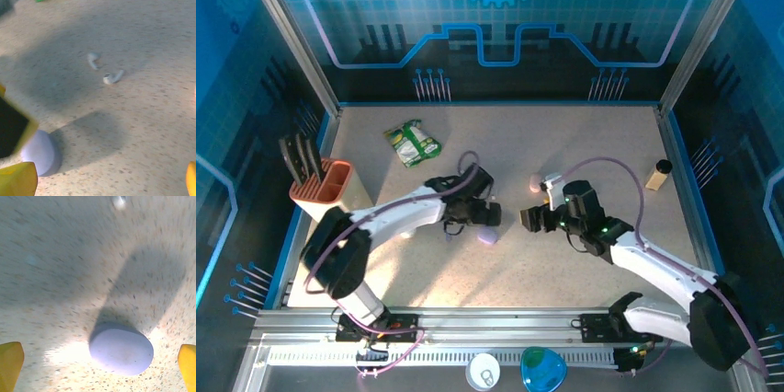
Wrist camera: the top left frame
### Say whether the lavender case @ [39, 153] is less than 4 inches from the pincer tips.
No

